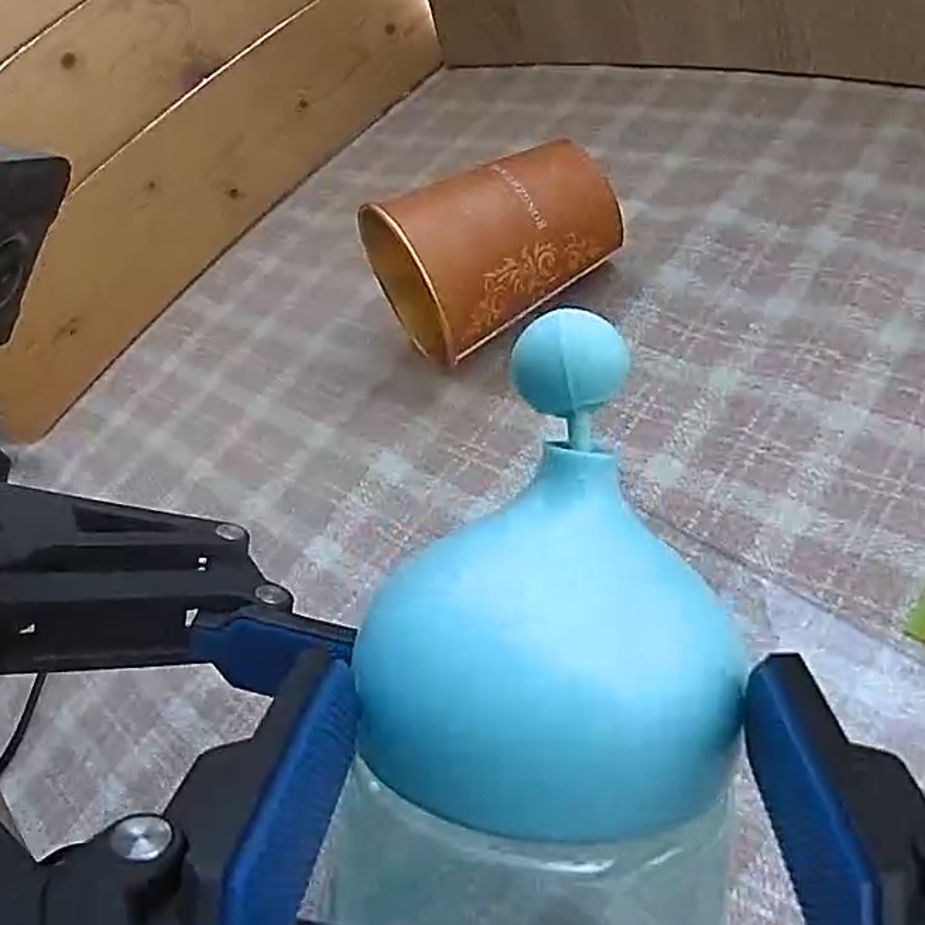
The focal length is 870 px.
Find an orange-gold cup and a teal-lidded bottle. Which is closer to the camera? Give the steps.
Orange-gold cup: at (470, 249), depth: about 29.3 cm
Teal-lidded bottle: at (548, 670), depth: about 11.2 cm
Comparison: 11.2 < 29.3
Closer to the camera: teal-lidded bottle
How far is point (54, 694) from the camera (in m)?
0.295
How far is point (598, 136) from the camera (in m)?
0.424
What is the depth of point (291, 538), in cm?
30.6
